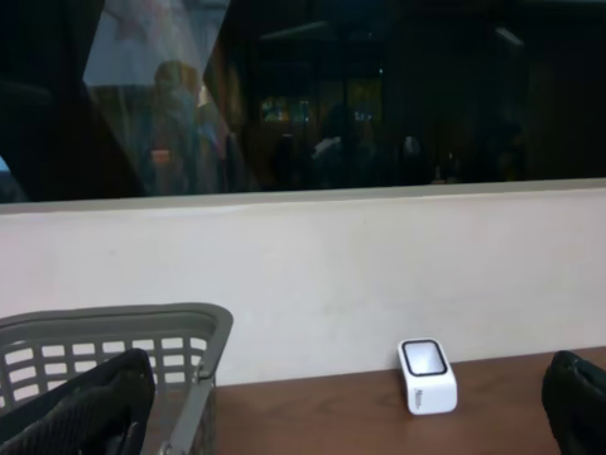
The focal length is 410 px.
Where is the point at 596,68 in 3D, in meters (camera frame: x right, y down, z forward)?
(0.613, -0.332, 0.792)

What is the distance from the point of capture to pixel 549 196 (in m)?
0.777

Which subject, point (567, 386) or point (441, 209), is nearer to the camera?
point (567, 386)

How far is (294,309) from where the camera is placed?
2.627 ft

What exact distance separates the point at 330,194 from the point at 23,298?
582mm

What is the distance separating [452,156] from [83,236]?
70.7 centimetres

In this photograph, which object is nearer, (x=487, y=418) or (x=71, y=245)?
(x=487, y=418)

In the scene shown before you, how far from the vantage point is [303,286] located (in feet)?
2.599

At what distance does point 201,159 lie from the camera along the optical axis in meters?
0.786

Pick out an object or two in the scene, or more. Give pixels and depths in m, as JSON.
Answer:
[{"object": "scanner", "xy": [426, 377], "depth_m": 0.694}]

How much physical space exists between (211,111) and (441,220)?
1.568 feet

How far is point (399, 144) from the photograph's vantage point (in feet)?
2.609

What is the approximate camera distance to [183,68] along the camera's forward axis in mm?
757

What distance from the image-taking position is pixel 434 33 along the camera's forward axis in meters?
0.764

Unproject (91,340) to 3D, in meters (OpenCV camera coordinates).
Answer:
(-0.248, 0.134, 0.509)

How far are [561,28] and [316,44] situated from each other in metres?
0.502

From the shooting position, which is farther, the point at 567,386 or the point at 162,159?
the point at 162,159

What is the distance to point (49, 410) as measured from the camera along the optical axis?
7.3cm
